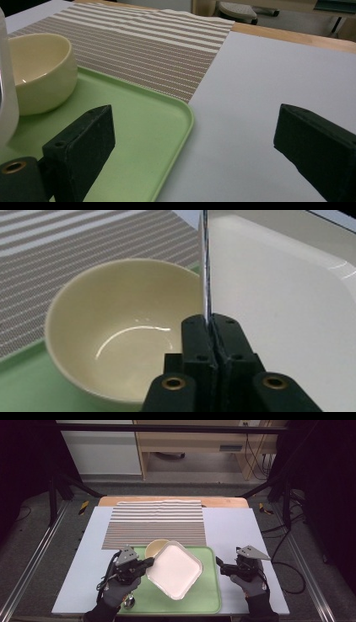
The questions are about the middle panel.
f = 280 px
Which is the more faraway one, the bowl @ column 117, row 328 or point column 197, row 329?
bowl @ column 117, row 328
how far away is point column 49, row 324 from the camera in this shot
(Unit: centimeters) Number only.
17.5
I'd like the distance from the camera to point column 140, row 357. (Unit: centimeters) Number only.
24.0
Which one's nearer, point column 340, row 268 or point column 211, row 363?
point column 211, row 363
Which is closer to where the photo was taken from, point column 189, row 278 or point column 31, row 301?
point column 189, row 278
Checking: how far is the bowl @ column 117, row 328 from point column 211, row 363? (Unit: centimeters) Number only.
18.1
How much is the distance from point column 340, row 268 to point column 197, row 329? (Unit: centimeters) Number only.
18.7
